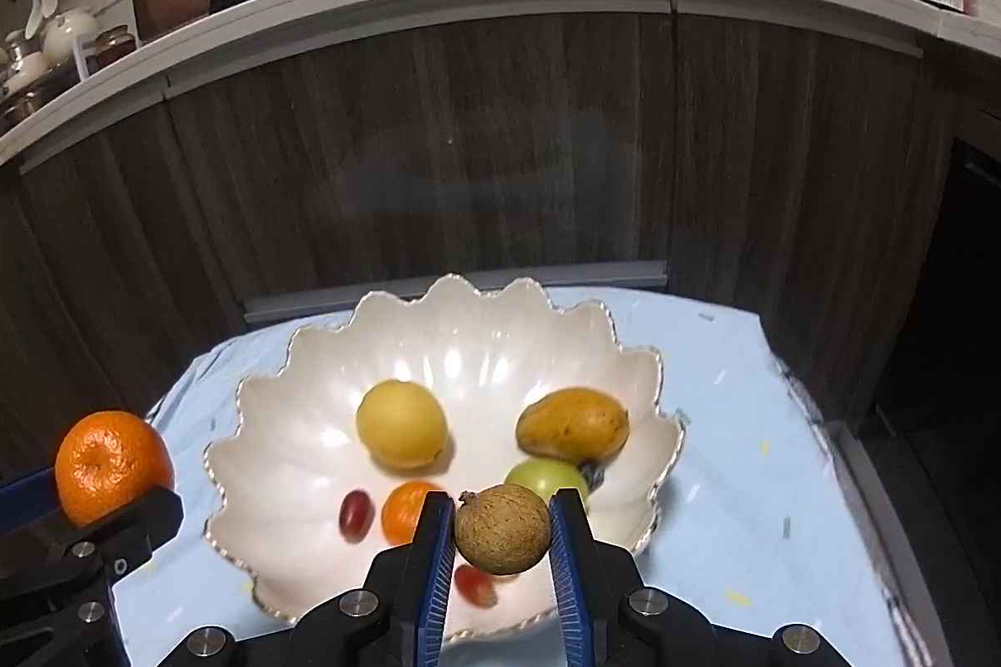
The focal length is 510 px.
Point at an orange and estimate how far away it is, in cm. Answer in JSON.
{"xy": [402, 509], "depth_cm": 27.3}
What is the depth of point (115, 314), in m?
0.665
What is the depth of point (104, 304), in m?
0.653
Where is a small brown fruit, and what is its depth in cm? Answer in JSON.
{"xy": [503, 532], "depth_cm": 10.9}
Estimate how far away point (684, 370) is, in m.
0.385
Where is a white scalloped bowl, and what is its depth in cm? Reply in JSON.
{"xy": [494, 352], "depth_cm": 38.8}
